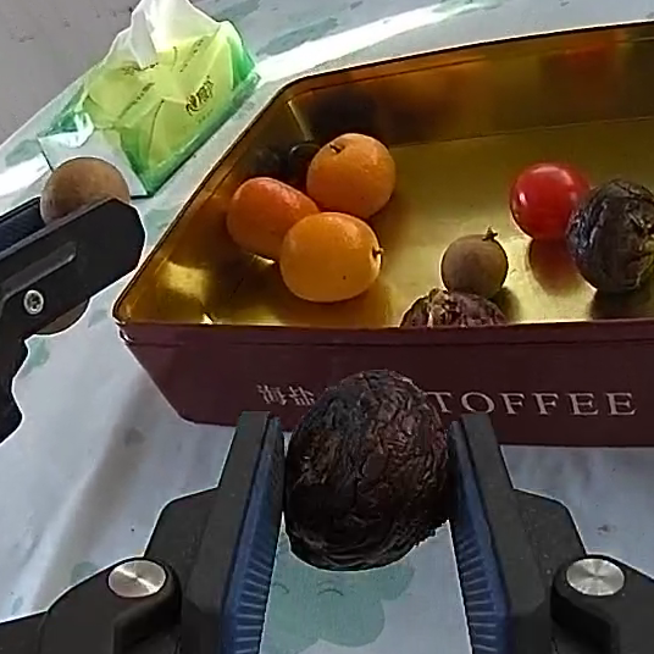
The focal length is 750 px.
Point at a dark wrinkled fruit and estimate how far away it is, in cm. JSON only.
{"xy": [366, 486], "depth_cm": 10.4}
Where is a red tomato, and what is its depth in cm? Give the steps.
Position in the image: (549, 199)
Endpoints: (527, 236), (558, 164)
Apparent size = √((558 − 527)² + (236 − 164)²) = 78 px
True size ≈ 2.9 cm
Depth = focal length × true size ÷ apparent size = 750 × 2.9 ÷ 78 = 27.9 cm
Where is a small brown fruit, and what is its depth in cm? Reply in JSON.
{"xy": [474, 266], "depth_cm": 26.2}
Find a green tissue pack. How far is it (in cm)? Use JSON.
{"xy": [165, 105], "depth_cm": 44.7}
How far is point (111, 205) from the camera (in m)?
0.17
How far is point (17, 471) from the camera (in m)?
0.29
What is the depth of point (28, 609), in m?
0.22
